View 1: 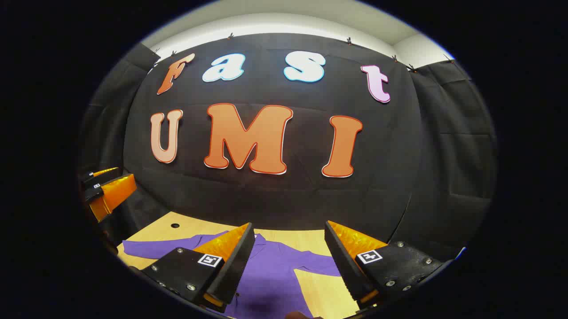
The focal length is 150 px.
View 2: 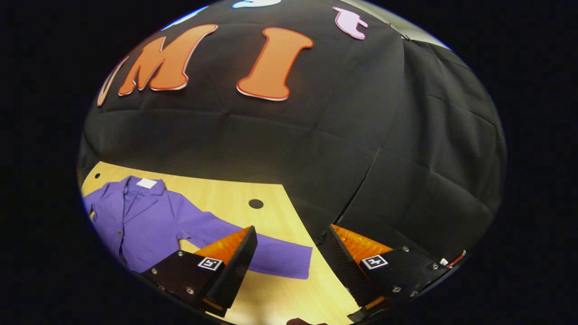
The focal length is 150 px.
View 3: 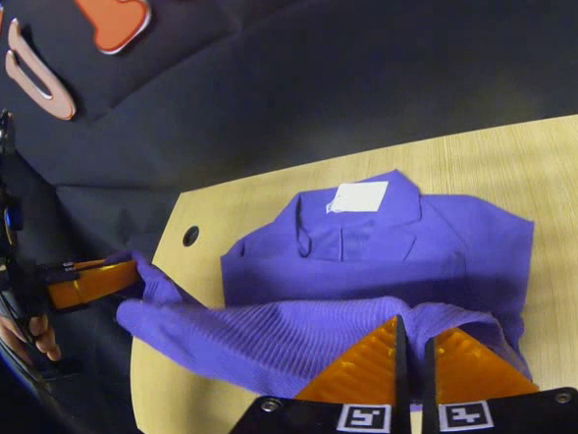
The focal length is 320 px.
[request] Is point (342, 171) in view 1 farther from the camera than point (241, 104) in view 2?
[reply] yep
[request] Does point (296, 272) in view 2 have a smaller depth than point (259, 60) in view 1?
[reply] yep
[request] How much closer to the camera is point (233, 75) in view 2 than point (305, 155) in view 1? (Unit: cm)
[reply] 24.4
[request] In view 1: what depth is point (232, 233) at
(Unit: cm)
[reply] 10.8
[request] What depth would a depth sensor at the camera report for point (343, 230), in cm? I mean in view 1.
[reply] 10.8
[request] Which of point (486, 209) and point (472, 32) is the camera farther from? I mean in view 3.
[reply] point (486, 209)
